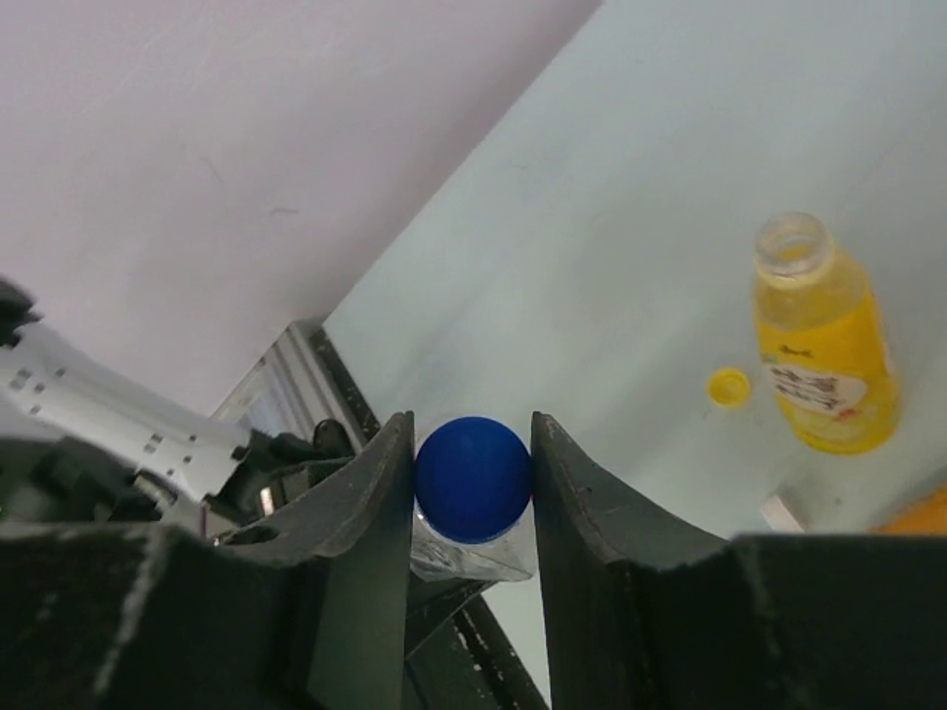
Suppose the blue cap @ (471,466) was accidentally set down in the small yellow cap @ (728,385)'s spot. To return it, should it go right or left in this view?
left

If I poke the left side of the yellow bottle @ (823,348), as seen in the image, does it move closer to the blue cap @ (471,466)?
no

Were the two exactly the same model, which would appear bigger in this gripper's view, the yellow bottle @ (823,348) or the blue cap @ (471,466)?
the blue cap

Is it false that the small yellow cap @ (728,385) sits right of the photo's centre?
no

